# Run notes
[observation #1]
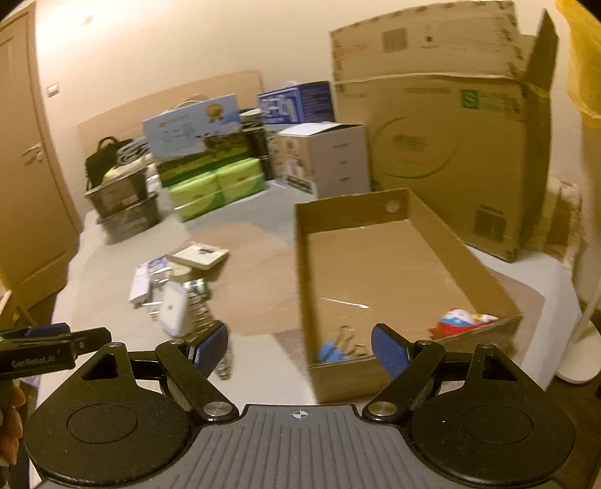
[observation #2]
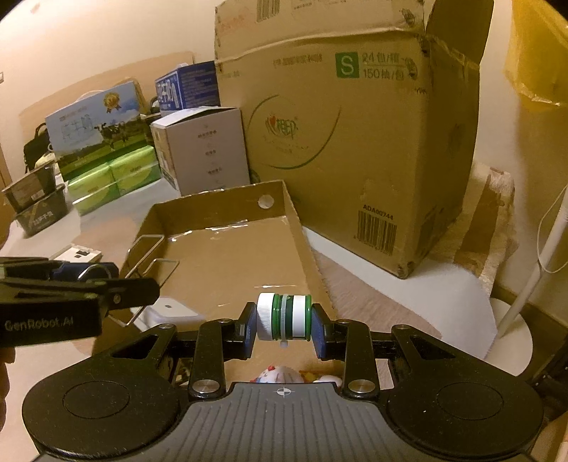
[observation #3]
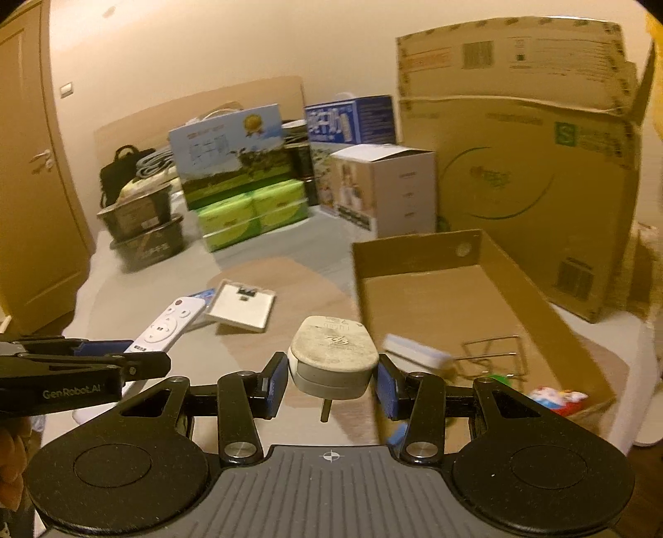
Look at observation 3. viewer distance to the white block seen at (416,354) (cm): 26.9
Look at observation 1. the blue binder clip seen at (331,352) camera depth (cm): 28.2
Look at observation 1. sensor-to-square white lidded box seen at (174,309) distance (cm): 34.2
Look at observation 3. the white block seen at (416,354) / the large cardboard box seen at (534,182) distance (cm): 27.9
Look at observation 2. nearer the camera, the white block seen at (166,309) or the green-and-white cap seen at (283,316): green-and-white cap
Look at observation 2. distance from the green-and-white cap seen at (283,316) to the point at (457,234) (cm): 36.7
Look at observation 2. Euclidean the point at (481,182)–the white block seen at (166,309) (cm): 68.3
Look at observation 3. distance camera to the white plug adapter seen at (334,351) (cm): 13.0
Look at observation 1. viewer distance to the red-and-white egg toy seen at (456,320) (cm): 24.4
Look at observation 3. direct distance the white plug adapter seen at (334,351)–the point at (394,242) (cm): 34.7
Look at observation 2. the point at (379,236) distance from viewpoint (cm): 30.2
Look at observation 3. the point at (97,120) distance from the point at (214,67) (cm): 76.0
